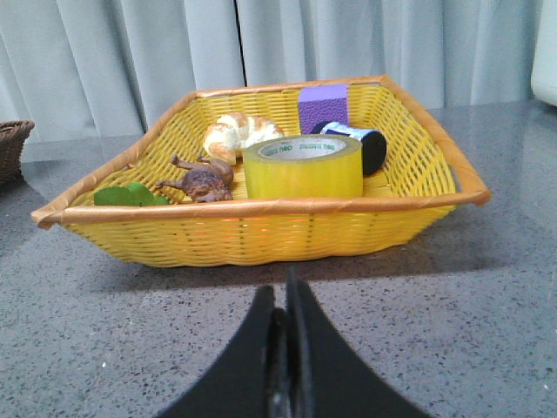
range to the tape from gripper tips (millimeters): 240
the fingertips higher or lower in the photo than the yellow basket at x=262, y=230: lower
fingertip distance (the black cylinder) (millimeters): 352
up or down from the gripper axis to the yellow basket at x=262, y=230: down
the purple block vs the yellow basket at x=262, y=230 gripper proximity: yellow basket
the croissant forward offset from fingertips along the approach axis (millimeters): 415
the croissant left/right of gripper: left
